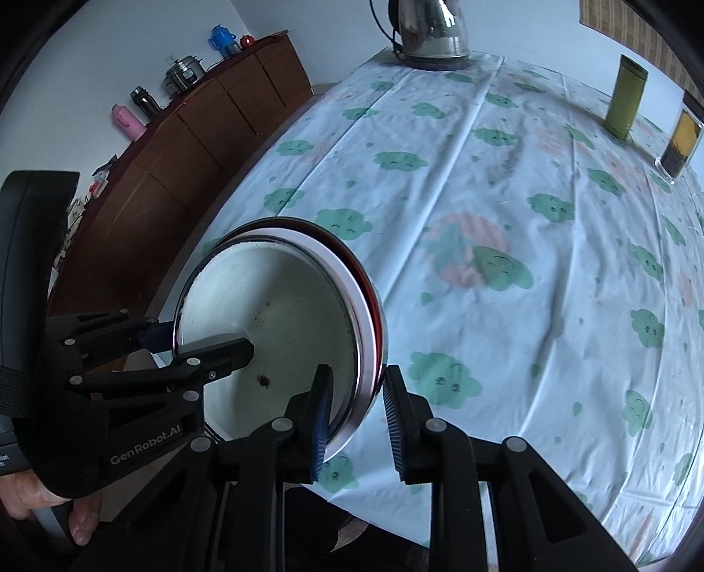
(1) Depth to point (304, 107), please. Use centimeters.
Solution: 192.5
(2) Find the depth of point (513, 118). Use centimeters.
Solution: 30.5
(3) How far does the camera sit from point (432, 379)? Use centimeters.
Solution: 21.9
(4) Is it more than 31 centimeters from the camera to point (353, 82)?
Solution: yes
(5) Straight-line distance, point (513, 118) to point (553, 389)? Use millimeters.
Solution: 403
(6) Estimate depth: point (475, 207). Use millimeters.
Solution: 266
